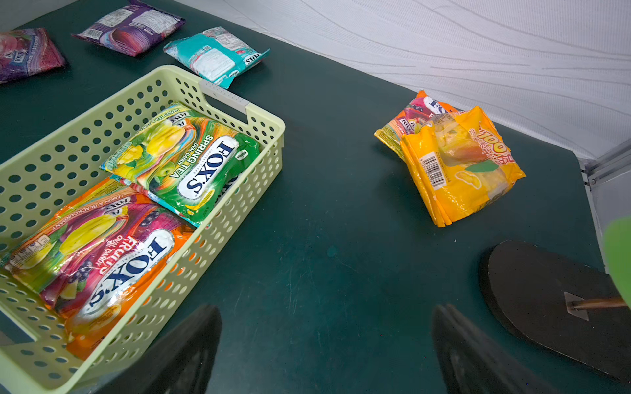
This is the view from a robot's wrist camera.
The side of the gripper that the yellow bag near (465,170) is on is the right.
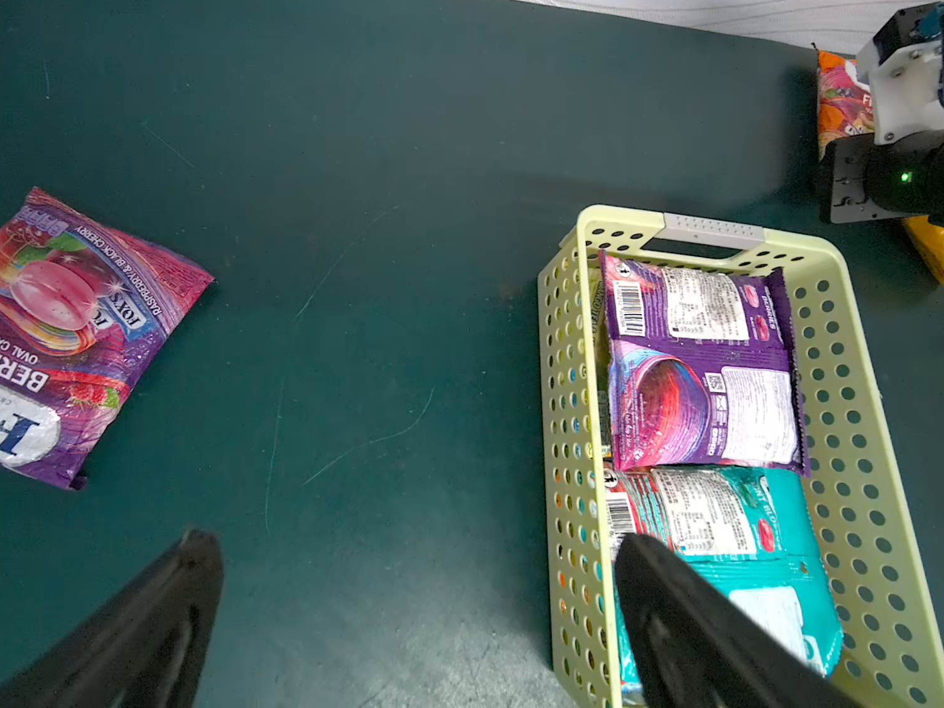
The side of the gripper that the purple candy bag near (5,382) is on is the left.
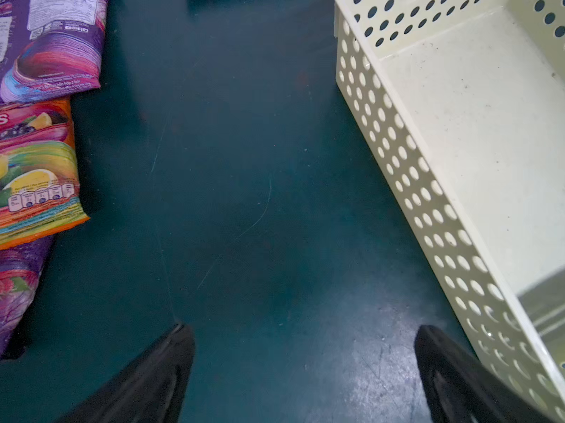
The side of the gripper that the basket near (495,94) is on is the right.
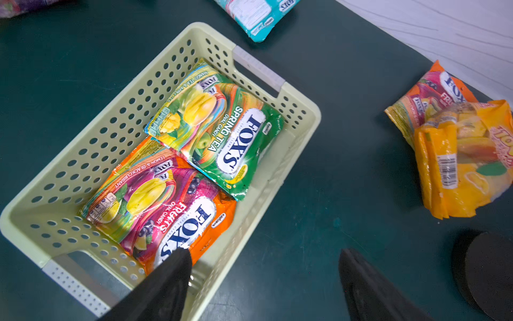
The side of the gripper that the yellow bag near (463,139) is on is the right.
